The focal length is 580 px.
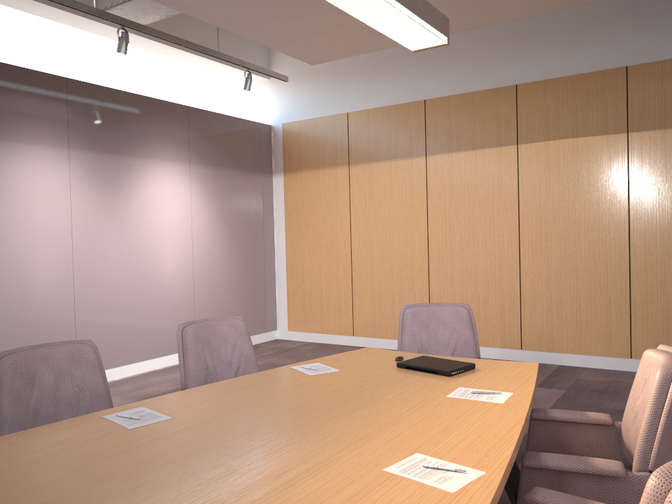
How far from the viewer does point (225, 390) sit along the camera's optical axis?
8.42ft

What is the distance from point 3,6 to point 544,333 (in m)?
6.30

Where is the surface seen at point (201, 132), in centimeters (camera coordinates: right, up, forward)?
(-164, 146, 712)

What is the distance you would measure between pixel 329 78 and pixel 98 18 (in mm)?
2918

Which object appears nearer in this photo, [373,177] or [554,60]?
[554,60]

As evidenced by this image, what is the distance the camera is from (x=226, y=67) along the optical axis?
25.0 feet

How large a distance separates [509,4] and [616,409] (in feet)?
10.6

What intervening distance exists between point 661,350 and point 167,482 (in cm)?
187

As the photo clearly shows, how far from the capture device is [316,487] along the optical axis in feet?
5.04

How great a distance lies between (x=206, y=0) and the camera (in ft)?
13.4

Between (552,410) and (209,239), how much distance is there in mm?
5359

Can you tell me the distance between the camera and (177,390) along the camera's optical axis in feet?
18.3

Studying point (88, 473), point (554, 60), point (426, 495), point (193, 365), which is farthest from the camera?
point (554, 60)

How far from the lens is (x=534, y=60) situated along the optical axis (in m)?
6.25

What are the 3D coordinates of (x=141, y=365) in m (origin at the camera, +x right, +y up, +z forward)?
(-2.12, -1.24, 6.35)

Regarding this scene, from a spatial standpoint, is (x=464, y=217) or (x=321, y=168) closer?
(x=464, y=217)

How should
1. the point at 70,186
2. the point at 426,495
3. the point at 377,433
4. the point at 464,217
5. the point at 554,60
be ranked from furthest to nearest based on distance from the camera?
the point at 464,217, the point at 554,60, the point at 70,186, the point at 377,433, the point at 426,495

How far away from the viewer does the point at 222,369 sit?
3378mm

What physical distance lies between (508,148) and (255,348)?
4.01m

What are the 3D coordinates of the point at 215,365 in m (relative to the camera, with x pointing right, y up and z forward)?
(-0.69, -0.65, 3.35)

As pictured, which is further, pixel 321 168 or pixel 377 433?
pixel 321 168

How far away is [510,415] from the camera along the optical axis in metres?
2.11

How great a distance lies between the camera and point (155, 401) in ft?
7.92
